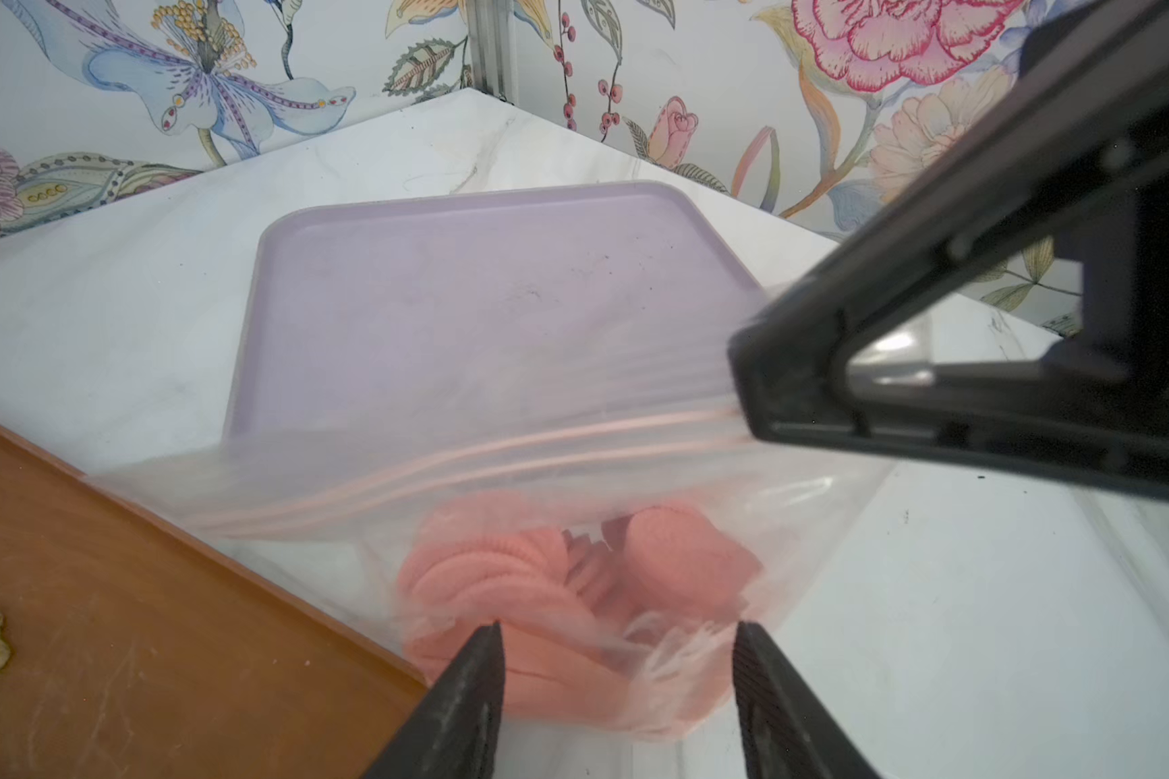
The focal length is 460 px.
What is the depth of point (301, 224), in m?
0.31
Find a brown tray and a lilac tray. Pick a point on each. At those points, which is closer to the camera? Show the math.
Brown tray: pixel (180, 689), depth ~ 15.1 cm
Lilac tray: pixel (392, 288), depth ~ 28.4 cm
Comparison: 15.1 < 28.4
Answer: brown tray
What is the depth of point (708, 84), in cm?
45.5
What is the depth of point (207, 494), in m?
0.19
